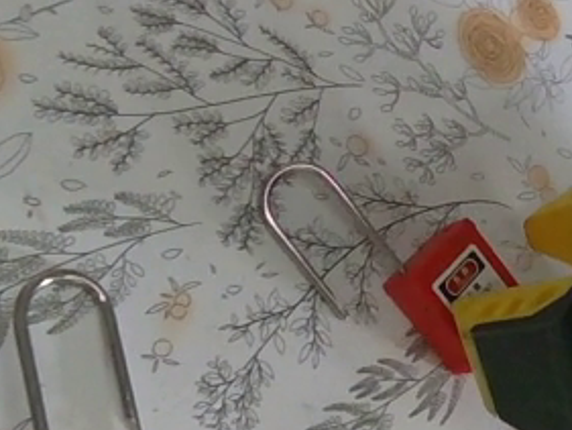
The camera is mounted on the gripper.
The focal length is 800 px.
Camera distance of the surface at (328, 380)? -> About 27.8 cm
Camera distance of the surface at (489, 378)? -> About 24.6 cm
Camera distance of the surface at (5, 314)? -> About 24.2 cm
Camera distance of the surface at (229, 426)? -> About 25.9 cm
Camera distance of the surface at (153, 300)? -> About 26.1 cm
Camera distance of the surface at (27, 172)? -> About 25.6 cm
